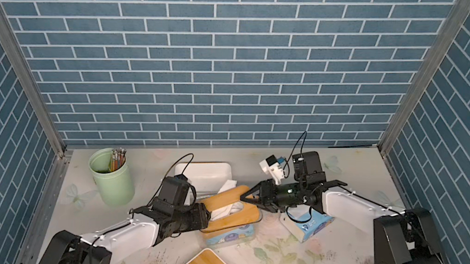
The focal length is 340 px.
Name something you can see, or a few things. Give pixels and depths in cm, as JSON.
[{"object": "bundle of coloured pencils", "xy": [117, 156], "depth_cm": 95.8}]
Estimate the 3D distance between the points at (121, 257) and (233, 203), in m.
0.429
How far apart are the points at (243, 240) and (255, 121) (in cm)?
42.6
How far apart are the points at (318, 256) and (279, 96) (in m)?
0.510
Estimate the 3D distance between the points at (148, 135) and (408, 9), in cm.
86.9
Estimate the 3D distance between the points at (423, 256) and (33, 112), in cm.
112.3
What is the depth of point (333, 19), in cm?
91.0
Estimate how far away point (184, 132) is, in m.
1.220
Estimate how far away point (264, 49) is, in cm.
97.9
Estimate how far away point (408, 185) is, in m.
1.146
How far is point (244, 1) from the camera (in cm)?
87.3
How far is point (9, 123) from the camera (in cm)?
96.0
